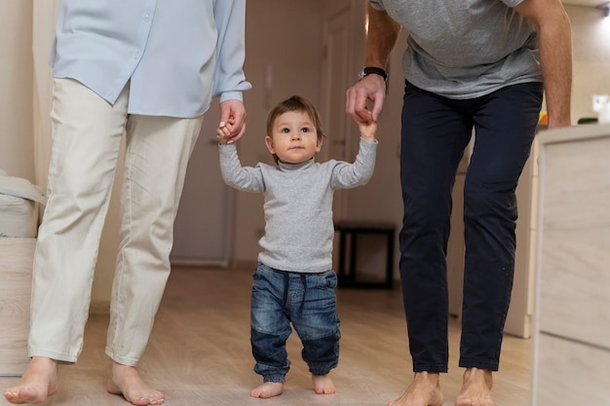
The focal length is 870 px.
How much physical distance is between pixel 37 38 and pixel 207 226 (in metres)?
4.31

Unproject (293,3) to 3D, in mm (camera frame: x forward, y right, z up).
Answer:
(7230, -94, 1667)

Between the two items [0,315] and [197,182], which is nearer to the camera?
[0,315]

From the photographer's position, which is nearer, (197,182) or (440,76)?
(440,76)

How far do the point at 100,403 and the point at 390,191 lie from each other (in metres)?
4.19

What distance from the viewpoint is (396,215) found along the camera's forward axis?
5.77 m

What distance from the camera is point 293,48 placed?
7.26 metres

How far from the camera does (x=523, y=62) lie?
71.0 inches

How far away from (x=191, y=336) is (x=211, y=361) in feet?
1.83

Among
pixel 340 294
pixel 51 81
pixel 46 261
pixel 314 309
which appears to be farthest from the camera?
pixel 340 294

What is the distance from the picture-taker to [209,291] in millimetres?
4828

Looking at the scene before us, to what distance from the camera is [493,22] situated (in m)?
1.76

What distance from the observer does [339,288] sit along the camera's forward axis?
5492mm

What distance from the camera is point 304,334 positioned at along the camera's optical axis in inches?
80.7

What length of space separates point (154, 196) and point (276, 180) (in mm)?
339

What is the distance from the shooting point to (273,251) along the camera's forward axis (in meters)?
2.04

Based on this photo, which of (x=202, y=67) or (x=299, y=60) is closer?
(x=202, y=67)

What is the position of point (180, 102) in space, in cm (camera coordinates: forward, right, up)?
(181, -26, 21)

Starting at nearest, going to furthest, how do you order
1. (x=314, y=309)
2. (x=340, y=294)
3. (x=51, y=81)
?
(x=314, y=309) → (x=51, y=81) → (x=340, y=294)

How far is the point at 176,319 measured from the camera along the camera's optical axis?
3.45m

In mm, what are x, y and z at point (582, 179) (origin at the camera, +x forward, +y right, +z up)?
(1136, 363, 31)

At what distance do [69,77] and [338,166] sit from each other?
0.68 metres

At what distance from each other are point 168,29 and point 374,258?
4389 millimetres
